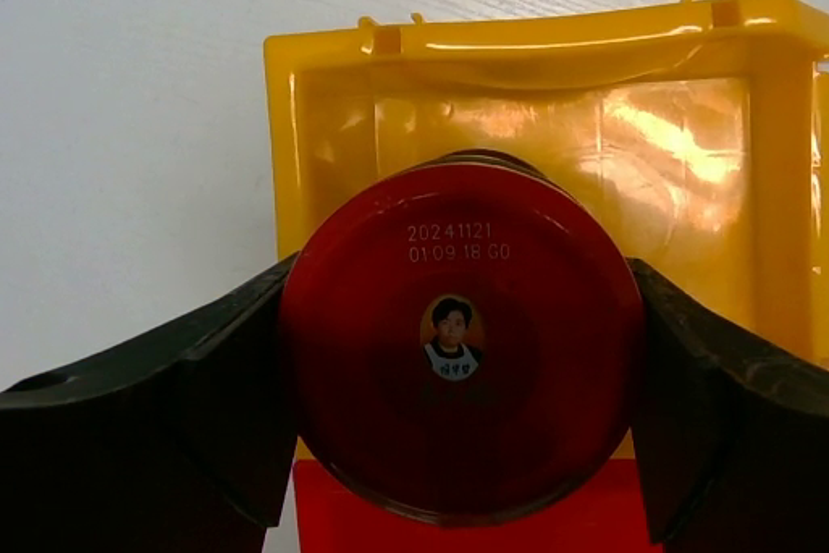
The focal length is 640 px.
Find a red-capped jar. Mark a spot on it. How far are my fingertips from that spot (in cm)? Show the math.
Where the fingertips would meet: at (469, 268), depth ≈ 14.9 cm
Red-capped jar: at (462, 316), depth ≈ 10.4 cm
Ahead = object depth − fingertip depth = 10.4 − 14.9 = -4.5 cm
Right of the fingertips ≈ 0.1 cm
Down from the fingertips ≈ 0.3 cm
Distance = √(ahead² + right² + down²) = √((-4.5)² + 0.1² + 0.3²) = 4.5 cm
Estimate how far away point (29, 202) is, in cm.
26.3
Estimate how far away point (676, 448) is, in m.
0.10
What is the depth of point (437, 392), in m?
0.11
